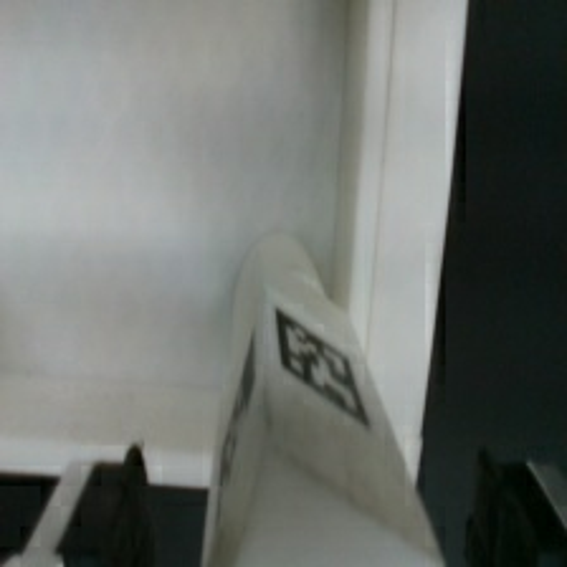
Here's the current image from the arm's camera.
Now determine: point (x=492, y=398) or point (x=51, y=446), which is farther from the camera?

point (x=492, y=398)

How much distance lies between point (x=358, y=315) and point (x=401, y=401), point to point? (in cm)

2.2

what is distance between point (x=51, y=446) and point (x=396, y=256)
(in cm)

11.4

Taking 4 centimeters as the threshold, is point (x=396, y=492) beyond it from the camera?

Yes

Between point (x=396, y=492) and point (x=112, y=441), how far is it? (in cm)

9.9

